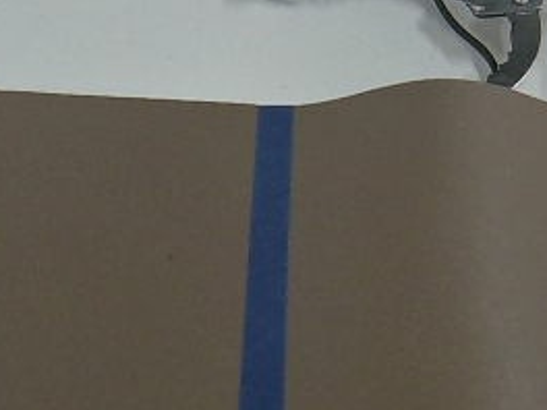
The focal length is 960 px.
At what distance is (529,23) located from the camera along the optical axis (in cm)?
46.0

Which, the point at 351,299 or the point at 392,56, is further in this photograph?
the point at 392,56

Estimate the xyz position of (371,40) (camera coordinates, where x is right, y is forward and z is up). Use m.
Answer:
(0.048, 0.484, 0.080)

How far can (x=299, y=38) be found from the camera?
482 mm

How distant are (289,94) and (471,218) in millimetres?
212

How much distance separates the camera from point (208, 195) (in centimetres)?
25.6

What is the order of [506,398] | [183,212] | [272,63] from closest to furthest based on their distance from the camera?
[506,398] → [183,212] → [272,63]

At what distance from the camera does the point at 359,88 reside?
456 millimetres

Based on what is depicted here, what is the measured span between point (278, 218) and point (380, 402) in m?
0.061

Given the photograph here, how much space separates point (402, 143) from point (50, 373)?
0.380 ft

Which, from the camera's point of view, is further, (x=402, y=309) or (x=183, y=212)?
(x=183, y=212)

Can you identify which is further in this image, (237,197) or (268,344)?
(237,197)

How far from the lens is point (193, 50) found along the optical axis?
1.549 feet

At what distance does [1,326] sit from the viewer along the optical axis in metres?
0.223

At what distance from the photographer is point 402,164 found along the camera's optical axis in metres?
0.265

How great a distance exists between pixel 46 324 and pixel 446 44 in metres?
0.312

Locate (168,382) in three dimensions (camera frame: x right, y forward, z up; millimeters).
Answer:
(-24, 214, -40)

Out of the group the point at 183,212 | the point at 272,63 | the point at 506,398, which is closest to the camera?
the point at 506,398

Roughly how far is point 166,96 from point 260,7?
0.271ft

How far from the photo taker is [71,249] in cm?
24.1

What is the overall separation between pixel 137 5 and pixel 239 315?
0.303 meters

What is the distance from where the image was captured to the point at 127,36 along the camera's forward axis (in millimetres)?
478

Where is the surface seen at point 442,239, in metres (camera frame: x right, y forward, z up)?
(0.043, 0.247, -0.009)
